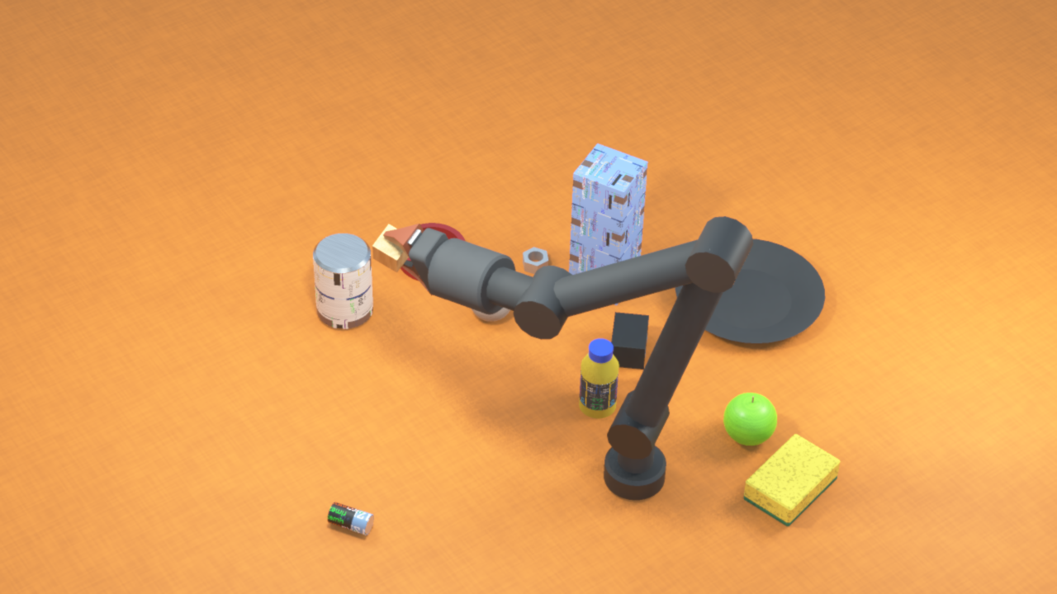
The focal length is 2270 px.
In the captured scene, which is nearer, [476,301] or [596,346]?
[476,301]

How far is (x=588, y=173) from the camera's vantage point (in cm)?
288.6

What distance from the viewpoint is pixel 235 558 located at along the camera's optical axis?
8.828 feet

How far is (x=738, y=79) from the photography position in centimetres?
334.7

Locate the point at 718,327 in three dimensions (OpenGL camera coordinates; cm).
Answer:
(24.7, -3.9, -296.3)

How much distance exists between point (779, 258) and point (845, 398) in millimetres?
250

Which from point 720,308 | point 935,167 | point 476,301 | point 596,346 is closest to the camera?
point 476,301

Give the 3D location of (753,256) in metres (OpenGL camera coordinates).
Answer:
(0.303, 0.054, -3.061)

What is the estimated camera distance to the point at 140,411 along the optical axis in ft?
9.366

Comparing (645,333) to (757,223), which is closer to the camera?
(645,333)

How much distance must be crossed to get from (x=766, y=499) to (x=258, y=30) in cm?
115.8

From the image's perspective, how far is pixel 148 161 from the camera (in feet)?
10.473

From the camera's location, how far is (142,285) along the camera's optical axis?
3.015 metres

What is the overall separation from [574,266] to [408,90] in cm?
47.4

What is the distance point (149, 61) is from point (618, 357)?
91.0 centimetres

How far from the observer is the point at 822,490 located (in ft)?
9.095

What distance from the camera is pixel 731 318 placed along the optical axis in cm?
298.6
